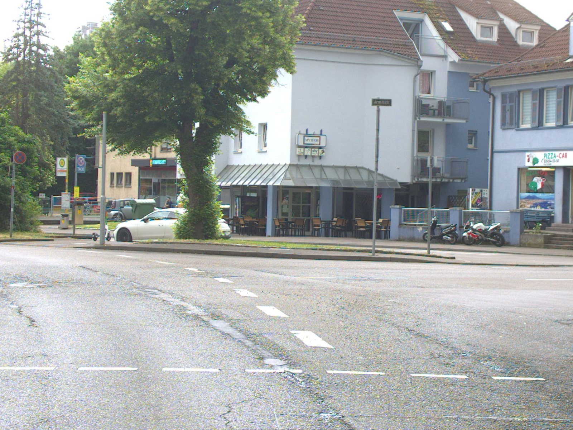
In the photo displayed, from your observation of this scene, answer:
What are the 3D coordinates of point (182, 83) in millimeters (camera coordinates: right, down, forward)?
(-3138, -3959, 37116)

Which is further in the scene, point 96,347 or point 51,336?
point 51,336

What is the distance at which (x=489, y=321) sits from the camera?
16.1 meters

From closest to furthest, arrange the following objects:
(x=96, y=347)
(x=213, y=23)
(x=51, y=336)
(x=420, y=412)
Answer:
(x=420, y=412)
(x=96, y=347)
(x=51, y=336)
(x=213, y=23)

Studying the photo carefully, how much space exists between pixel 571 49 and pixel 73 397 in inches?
1829

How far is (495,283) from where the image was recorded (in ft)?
81.4

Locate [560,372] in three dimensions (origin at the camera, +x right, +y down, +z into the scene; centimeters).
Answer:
(252, 144, 1130)

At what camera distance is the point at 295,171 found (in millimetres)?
56172

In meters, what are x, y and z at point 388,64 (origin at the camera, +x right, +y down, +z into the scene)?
(4.84, -7.07, 58.12)

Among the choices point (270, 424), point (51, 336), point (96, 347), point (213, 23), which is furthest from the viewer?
point (213, 23)

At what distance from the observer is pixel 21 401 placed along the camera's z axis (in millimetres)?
8857

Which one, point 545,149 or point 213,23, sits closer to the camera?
point 213,23

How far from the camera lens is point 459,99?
60.6 metres

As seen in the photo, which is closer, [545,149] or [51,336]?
[51,336]

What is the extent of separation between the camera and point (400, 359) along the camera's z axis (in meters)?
11.7

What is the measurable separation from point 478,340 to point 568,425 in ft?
17.0

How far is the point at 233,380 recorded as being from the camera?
10.0m

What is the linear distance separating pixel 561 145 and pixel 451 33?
12.1 m

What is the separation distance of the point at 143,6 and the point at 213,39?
354 cm

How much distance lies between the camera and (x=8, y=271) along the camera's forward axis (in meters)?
23.4

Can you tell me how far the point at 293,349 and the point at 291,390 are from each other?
2.58m

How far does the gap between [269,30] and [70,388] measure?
25122mm

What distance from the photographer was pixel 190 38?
3619cm
